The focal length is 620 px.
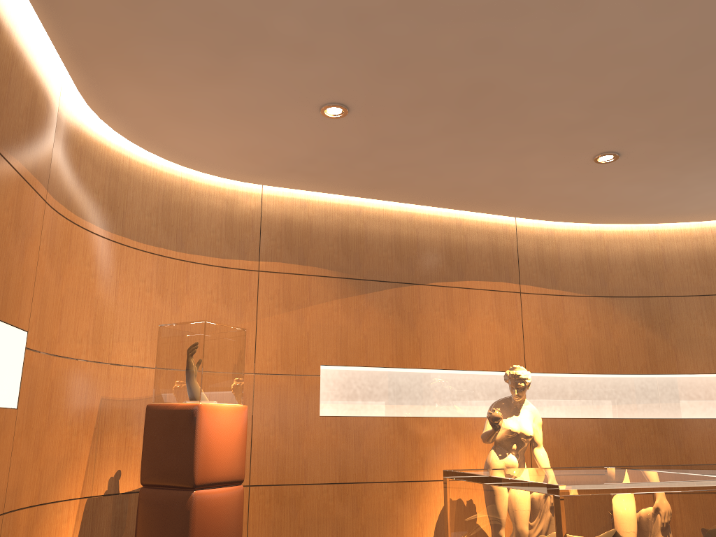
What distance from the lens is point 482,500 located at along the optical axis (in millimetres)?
1765

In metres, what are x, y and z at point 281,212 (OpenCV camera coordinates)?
(-0.65, -0.48, 5.26)

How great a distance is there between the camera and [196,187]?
195 inches

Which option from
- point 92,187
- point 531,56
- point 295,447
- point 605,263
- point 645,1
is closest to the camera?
point 645,1

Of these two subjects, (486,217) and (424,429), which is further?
(486,217)

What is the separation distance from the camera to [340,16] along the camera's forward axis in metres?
3.04

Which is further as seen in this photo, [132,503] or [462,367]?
[462,367]

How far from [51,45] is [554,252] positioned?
4614mm

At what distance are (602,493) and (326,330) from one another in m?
3.75

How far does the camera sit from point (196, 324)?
3.85 meters

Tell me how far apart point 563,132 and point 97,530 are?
158 inches

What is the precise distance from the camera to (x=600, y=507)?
148cm

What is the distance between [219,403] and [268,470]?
1.14 meters

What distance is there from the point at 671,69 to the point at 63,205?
3640 millimetres

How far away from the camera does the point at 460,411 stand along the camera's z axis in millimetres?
5374

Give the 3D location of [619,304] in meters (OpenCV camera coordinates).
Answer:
(2.54, 0.35, 6.02)

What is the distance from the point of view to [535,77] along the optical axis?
356 cm

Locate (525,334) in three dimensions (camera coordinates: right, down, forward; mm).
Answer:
(1558, 615, 5770)

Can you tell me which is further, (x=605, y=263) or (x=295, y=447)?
(x=605, y=263)

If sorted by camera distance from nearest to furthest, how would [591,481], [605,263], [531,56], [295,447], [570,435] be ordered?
[591,481]
[531,56]
[295,447]
[570,435]
[605,263]

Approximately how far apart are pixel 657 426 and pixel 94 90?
5416 millimetres

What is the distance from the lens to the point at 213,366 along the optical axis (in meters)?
3.84

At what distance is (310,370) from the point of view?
5020mm
